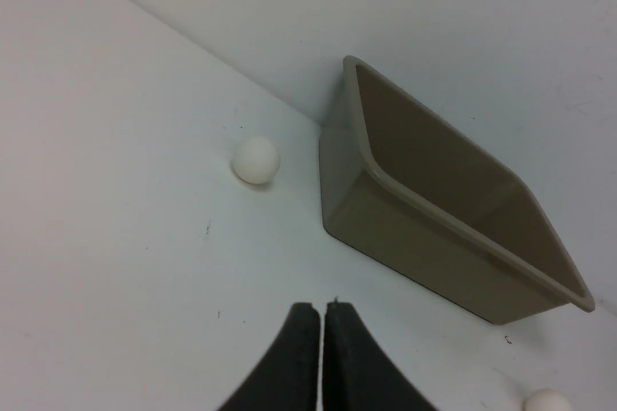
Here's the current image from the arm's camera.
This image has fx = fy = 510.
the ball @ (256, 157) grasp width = 1.5 in
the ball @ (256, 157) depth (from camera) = 16.6 in
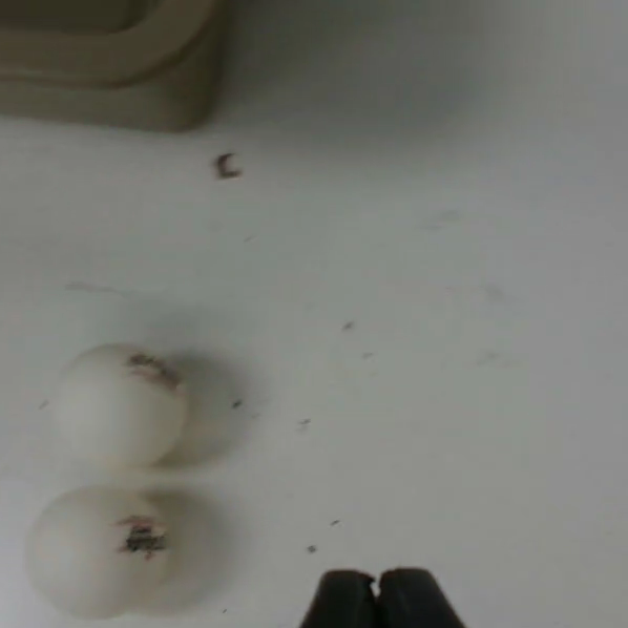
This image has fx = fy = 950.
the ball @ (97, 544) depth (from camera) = 10.6 in
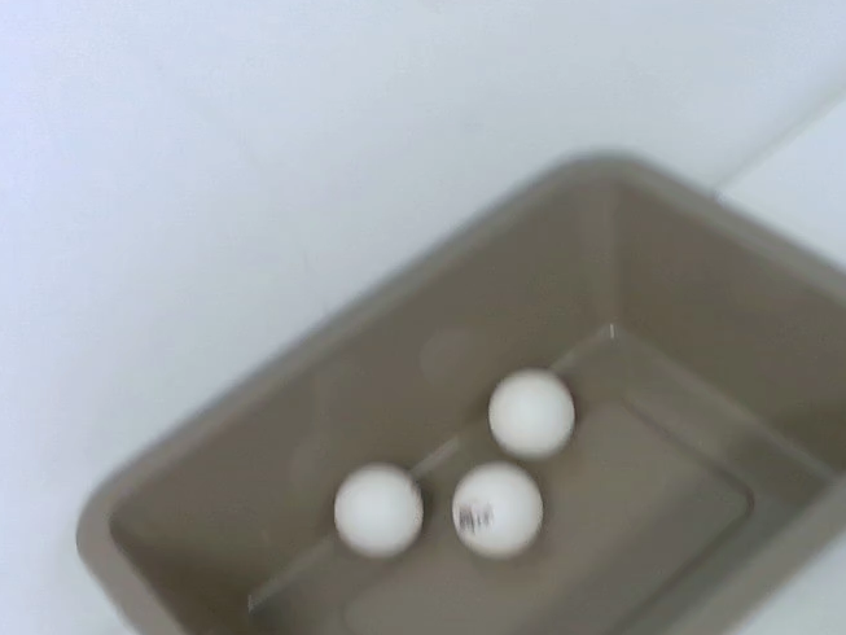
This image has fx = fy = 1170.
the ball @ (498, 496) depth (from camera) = 19.7 in
